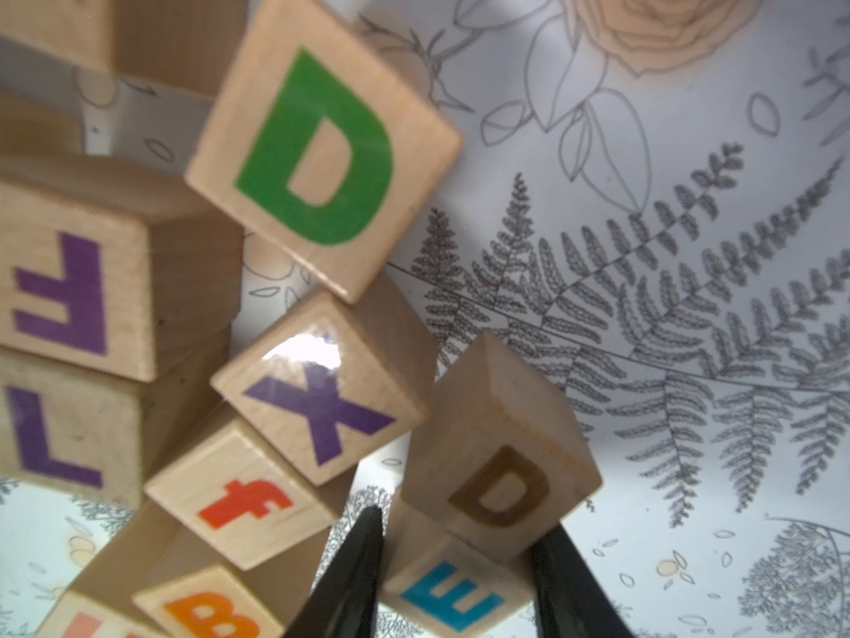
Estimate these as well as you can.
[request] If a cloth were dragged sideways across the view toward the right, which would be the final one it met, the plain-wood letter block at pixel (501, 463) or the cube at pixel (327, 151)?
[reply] the plain-wood letter block
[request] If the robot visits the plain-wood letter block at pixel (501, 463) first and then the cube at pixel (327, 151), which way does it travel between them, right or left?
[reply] left
